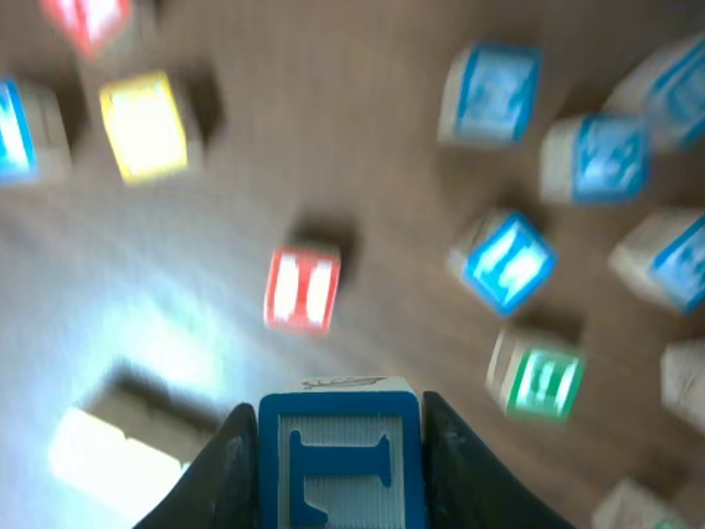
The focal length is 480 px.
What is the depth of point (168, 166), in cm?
20.3
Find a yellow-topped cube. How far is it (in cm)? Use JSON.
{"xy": [146, 109], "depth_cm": 19.8}
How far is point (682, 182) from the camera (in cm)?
23.2
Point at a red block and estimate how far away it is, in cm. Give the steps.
Location: (306, 269)
Opposite edges: (267, 284), (335, 293)
Size in pixels = √((335 - 267)² + (293 - 284)²) = 69 px
Physical size ≈ 3.0 cm
Distance = focal length × physical size / size in pixels = 480 × 3.0 / 69 = 20.9 cm
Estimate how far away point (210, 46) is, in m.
0.222
